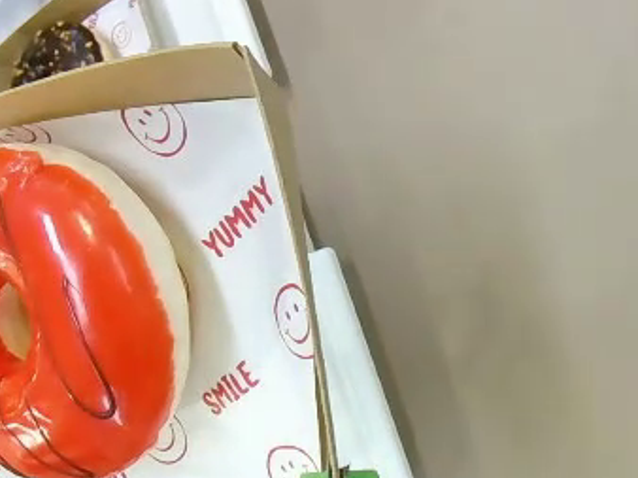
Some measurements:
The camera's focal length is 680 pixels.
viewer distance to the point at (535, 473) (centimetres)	35.0
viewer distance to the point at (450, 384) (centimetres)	36.6
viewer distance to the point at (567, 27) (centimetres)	32.5
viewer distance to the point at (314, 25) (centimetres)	38.1
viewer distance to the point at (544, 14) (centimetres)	32.9
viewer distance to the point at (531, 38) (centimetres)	33.3
